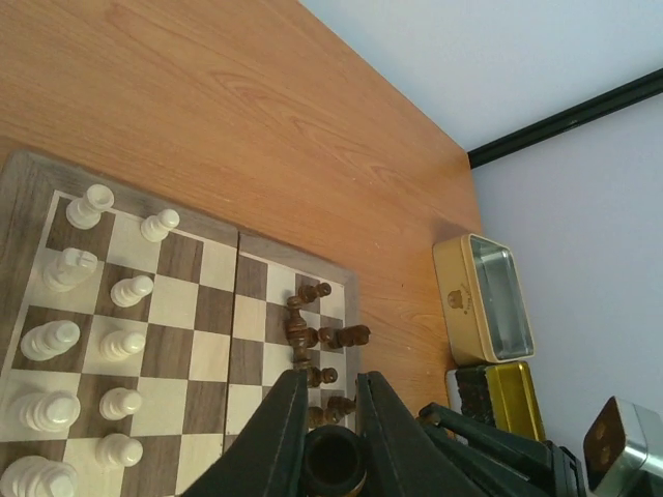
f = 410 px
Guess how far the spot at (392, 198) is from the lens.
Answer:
About 0.55 m
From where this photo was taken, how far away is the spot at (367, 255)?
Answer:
About 0.47 m
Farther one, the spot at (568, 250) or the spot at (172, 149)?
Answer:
The spot at (568, 250)
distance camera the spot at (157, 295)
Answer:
About 0.25 m
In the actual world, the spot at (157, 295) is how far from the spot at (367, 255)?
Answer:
About 0.27 m
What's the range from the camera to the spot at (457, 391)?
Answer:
About 0.51 m
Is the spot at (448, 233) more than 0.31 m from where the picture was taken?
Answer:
Yes
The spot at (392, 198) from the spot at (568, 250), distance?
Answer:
About 0.40 m
